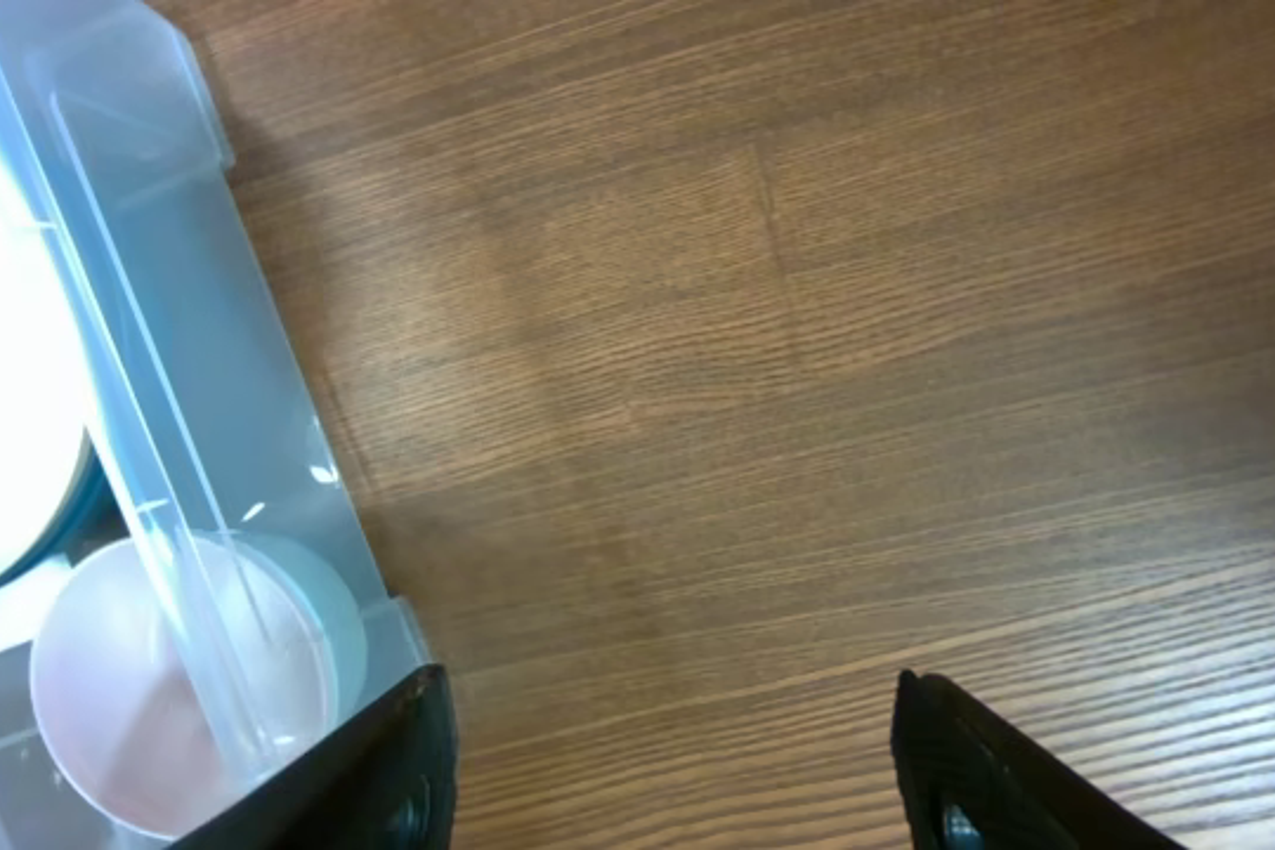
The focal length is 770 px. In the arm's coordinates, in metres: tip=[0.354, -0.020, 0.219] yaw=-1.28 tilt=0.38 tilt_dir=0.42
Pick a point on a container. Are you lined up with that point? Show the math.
Container: pixel (74, 79)
Where the gripper would land: (725, 475)
Gap right in the image ≈ -0.208 m
Gap up in the image ≈ 0.135 m
Image right, in the arm's axes = (cos(yaw), sin(yaw)) = (cos(-1.28), sin(-1.28)) = (0.287, -0.958)
Image up, in the arm's axes = (-sin(yaw), cos(yaw)) = (0.958, 0.287)
Move = gap right × image right + gap up × image up = -0.208 × (0.287, -0.958) + 0.135 × (0.958, 0.287) = (0.070, 0.238) m
Goal = tip + move = (0.354, -0.020) + (0.070, 0.238) = (0.424, 0.218) m
Distance to move = √(0.070² + 0.238²) = 0.248 m
Lined up (within 0.02 m)? 0.248 ≥ 0.02, so no
